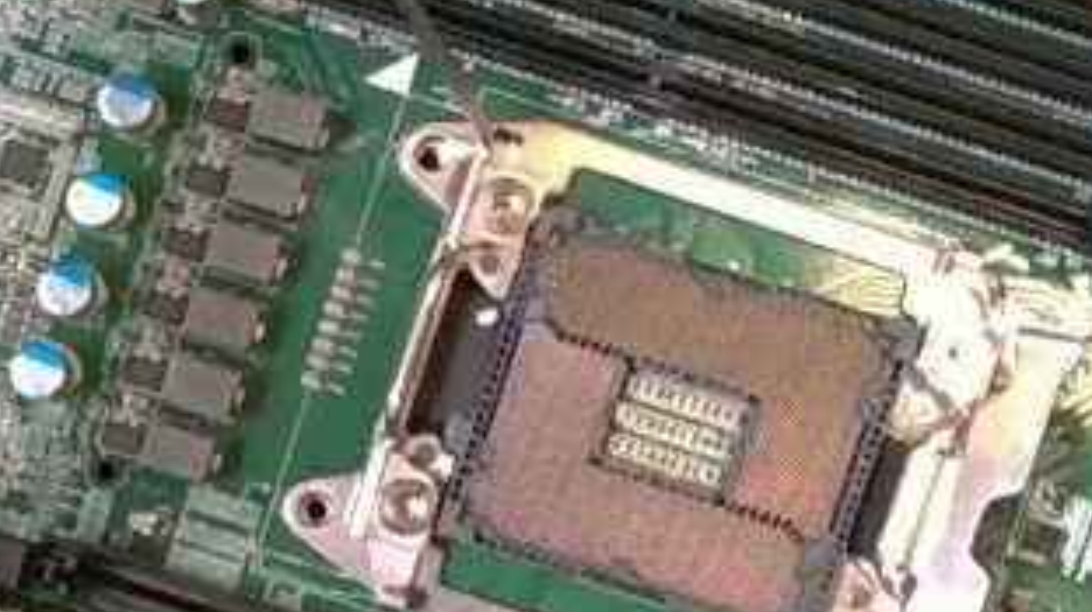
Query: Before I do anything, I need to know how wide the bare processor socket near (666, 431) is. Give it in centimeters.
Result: The bare processor socket near (666, 431): about 5.7 centimeters.
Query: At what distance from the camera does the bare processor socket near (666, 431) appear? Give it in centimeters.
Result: Somewhere near 20.7 centimeters.
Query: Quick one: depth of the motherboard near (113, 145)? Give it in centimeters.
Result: Roughly 20.9 centimeters from the viewpoint.
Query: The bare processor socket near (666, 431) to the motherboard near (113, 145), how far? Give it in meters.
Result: approx 0.094 meters
